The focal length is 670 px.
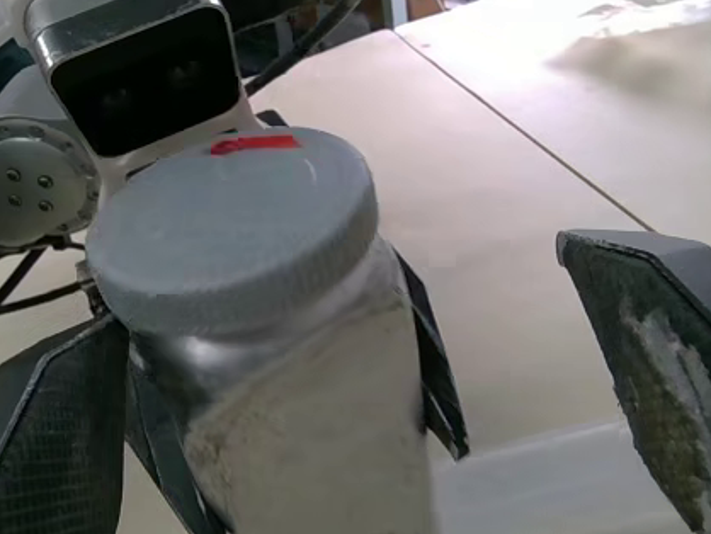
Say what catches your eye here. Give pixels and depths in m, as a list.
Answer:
- lid [233, 228]: 0.091 m

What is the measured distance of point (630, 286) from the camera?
0.277ft

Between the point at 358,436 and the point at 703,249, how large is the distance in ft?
0.18

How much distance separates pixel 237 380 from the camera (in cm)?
9.1

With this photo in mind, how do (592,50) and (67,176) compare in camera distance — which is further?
(592,50)

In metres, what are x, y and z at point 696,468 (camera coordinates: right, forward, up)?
(0.036, 0.074, -0.021)

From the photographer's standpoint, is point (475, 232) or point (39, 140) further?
point (475, 232)

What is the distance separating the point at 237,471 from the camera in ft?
0.34

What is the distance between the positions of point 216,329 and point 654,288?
53 millimetres

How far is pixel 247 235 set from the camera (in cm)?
8.9

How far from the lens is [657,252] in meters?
0.08

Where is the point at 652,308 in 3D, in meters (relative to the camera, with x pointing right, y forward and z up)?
(0.034, 0.080, -0.005)

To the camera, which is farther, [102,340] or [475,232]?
[475,232]

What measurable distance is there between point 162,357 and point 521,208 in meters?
0.33

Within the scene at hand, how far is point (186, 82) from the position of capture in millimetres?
149

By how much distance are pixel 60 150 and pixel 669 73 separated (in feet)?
1.32

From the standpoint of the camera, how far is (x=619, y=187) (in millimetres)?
389

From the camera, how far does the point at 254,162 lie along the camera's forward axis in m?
0.11
